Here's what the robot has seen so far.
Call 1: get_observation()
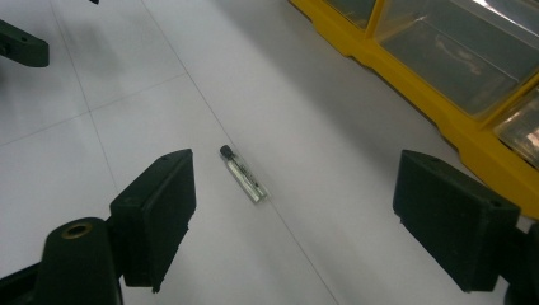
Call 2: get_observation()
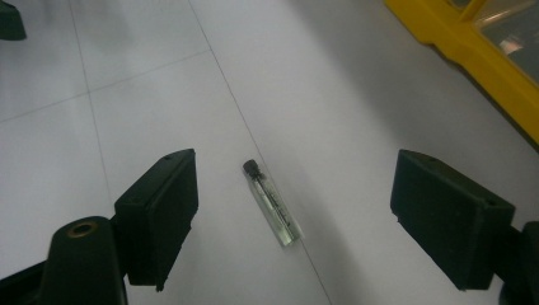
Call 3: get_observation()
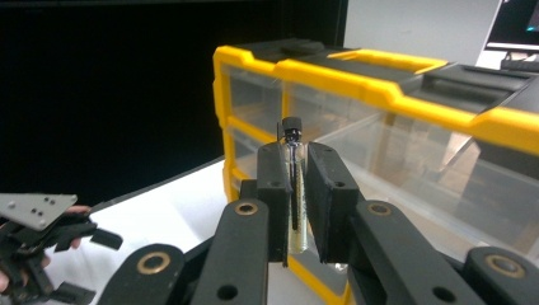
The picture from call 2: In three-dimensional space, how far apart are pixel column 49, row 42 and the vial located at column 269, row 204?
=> 8.4 inches
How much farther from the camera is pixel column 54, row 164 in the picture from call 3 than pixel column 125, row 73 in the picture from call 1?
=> 29.2 inches
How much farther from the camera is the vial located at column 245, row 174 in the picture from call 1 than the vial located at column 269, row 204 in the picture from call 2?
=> 2.0 inches
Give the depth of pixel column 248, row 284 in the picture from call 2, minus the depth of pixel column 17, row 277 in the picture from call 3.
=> -6.1 inches
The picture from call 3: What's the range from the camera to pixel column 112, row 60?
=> 39.6 inches
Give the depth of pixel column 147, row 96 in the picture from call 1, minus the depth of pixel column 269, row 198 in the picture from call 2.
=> 3.8 inches
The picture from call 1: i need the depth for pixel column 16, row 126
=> 9.0 inches
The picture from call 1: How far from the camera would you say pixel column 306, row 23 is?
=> 12.1 inches
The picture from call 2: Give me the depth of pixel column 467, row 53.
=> 6.9 inches
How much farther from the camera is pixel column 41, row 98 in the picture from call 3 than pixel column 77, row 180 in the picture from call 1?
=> 27.6 inches
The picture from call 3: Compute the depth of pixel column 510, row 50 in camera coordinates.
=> 51.1 inches
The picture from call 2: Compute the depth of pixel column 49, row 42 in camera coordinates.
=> 8.3 inches
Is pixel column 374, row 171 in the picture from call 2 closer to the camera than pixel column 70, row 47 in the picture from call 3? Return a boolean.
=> true
